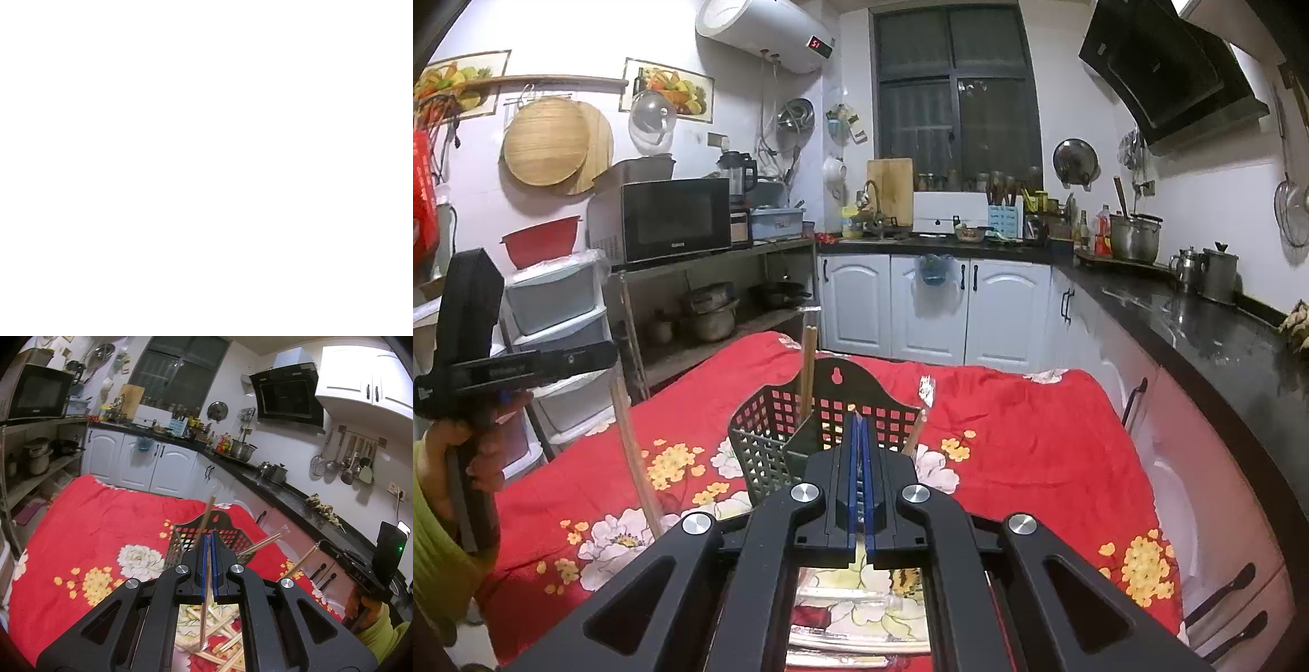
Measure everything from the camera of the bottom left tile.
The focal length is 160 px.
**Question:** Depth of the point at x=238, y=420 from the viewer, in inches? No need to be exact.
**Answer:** 81 in

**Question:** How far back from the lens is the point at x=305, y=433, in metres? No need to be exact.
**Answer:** 1.11 m

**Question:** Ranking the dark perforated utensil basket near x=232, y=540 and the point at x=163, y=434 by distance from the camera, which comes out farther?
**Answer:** The point at x=163, y=434

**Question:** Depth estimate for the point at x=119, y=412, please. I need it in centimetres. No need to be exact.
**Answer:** 152 cm

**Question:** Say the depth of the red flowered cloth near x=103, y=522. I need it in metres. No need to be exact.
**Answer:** 0.37 m

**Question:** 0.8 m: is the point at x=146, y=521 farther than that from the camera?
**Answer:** No

